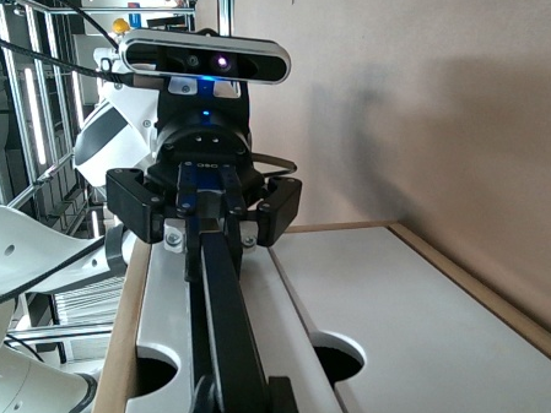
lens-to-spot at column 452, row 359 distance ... 7.6 inches
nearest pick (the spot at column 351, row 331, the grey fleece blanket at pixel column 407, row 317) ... not in the image
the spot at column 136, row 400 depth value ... 6.9 inches
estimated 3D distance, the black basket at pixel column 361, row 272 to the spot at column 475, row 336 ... can't see any black basket
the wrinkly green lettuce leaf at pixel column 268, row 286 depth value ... not in frame
